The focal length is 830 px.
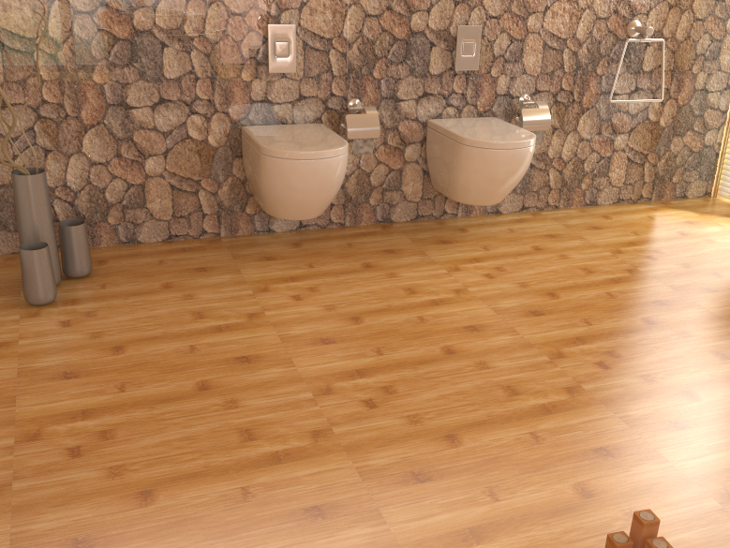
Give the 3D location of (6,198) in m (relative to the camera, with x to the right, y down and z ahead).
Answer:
(-1.45, -0.31, 3.45)

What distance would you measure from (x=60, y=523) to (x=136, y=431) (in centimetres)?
40

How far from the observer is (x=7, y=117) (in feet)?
11.0

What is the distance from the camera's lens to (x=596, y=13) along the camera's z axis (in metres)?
4.04

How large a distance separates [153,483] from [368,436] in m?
0.59

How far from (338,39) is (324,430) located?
6.46ft

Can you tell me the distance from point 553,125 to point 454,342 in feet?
5.72

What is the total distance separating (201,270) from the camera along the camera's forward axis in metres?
3.46

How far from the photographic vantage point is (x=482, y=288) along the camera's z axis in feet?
11.0

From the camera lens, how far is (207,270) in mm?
3460

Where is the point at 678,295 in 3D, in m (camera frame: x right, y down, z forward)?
(1.28, 0.09, 3.35)

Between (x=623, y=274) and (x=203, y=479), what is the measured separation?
215 cm

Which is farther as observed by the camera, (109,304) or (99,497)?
(109,304)

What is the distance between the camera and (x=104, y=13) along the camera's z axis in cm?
333

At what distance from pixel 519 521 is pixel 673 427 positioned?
0.69 m

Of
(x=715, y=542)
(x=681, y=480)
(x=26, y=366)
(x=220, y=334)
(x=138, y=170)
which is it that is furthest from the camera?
(x=138, y=170)

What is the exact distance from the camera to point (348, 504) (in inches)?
80.3

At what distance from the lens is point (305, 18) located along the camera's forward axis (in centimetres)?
359

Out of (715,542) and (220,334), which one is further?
(220,334)

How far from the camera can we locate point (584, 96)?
418 centimetres

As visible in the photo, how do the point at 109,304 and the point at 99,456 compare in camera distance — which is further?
the point at 109,304

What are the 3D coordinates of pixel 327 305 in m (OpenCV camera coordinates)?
(-0.14, 0.12, 3.16)

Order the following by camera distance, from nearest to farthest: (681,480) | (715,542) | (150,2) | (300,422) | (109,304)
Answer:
(715,542) → (681,480) → (300,422) → (109,304) → (150,2)
